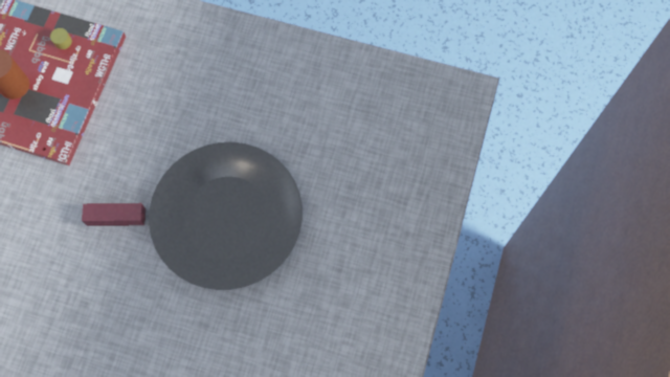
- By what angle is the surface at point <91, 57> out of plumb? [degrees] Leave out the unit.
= 90
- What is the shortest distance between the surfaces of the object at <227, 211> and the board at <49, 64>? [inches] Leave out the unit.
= 4.3
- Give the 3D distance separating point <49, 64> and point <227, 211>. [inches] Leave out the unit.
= 11.1
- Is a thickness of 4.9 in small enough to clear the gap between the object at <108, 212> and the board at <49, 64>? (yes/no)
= No.
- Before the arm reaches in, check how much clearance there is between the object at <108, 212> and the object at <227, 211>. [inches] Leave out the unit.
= 0.3
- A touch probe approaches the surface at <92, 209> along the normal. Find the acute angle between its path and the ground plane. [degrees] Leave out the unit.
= 90
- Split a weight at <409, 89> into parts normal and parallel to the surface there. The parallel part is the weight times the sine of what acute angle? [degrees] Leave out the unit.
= 0
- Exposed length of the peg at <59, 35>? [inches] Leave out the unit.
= 0.6
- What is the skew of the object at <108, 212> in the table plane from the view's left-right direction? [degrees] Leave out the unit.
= 0
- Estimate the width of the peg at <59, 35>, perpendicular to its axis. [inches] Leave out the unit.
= 0.8
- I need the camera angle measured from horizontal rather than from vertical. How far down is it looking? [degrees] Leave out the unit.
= 72
